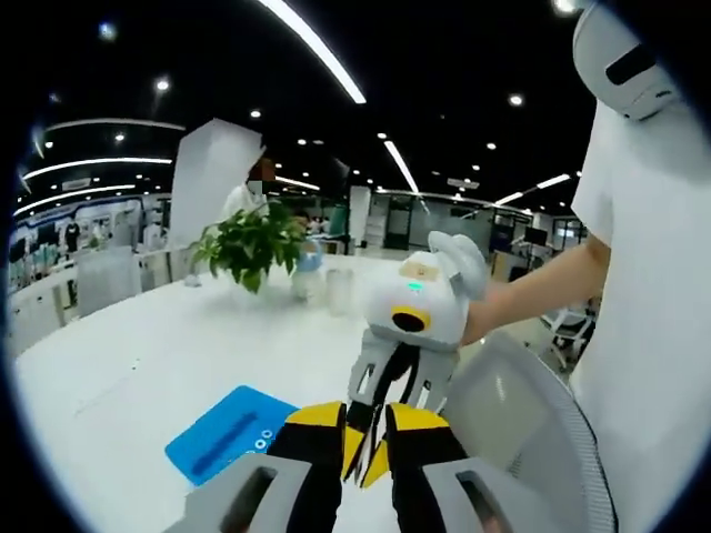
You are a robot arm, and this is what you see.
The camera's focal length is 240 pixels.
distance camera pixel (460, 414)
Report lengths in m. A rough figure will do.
The camera is 0.31 meters from pixel (460, 414).
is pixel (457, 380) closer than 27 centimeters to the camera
No
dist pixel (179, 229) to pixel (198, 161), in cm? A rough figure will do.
About 98 centimeters apart.
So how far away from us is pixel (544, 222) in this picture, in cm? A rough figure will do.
Somewhere near 454 centimeters.
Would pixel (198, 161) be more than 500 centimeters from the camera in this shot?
No
